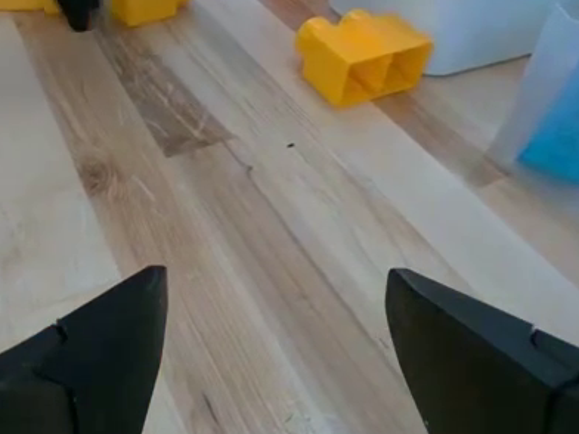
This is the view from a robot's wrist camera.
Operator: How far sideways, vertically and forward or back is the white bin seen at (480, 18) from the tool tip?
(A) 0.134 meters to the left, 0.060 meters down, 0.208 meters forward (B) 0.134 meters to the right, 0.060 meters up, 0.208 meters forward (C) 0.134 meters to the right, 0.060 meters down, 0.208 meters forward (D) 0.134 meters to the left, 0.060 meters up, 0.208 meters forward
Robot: B
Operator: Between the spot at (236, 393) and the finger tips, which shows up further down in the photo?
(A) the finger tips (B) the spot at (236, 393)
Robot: B
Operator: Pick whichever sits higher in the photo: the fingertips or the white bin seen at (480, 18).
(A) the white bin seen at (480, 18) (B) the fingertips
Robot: A
